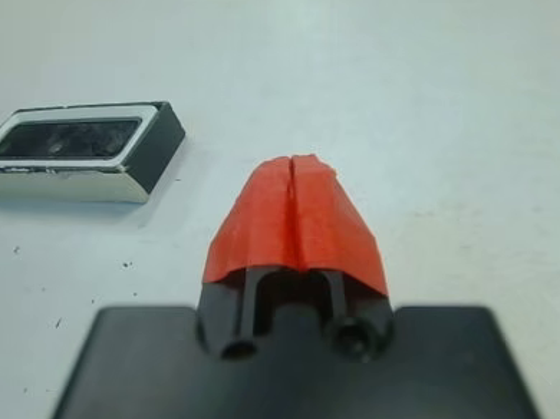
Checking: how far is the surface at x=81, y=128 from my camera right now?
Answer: Roughly 216 millimeters.
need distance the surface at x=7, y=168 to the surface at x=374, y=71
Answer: Roughly 190 millimeters.
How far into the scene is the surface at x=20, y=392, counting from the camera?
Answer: Roughly 150 millimeters.
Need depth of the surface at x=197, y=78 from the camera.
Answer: Roughly 266 millimeters.
